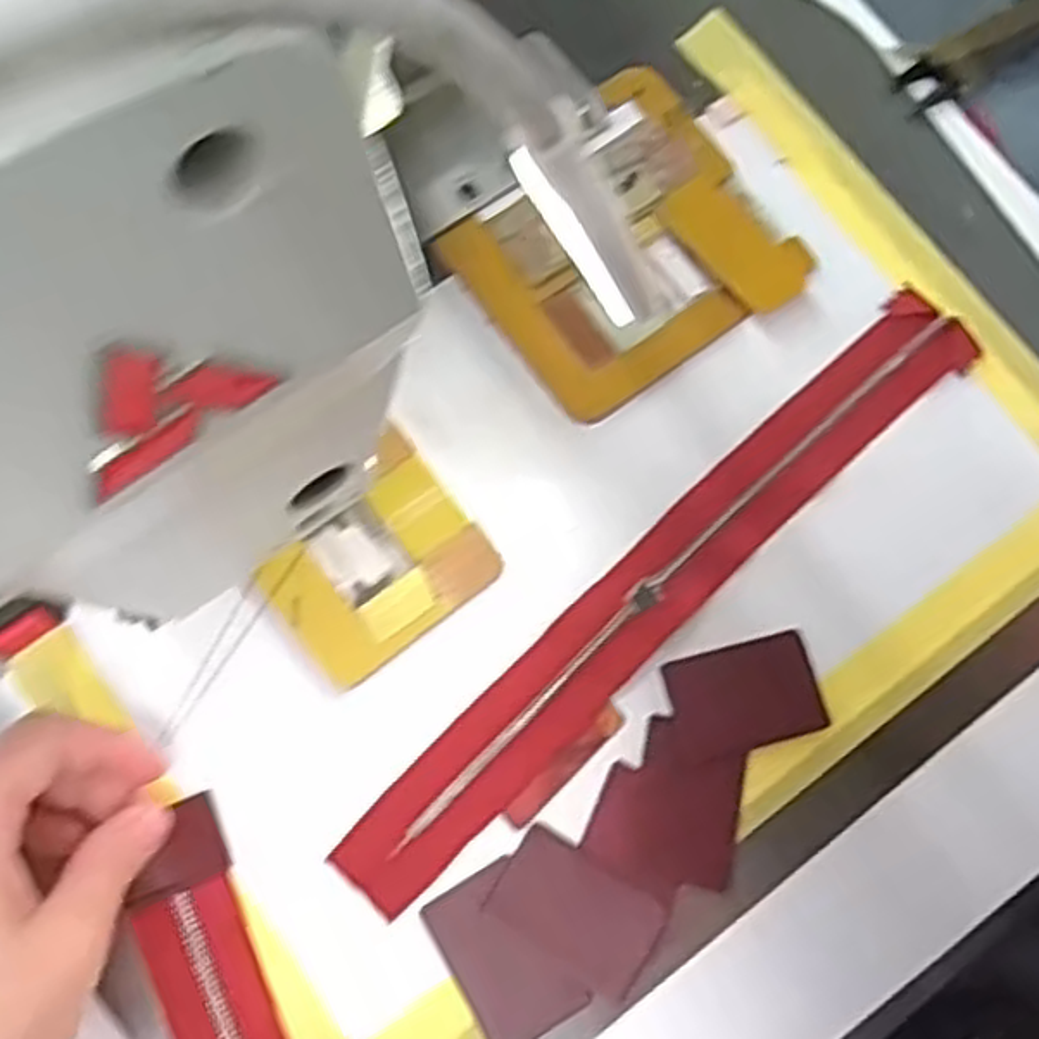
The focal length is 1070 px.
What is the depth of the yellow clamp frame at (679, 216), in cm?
40.1
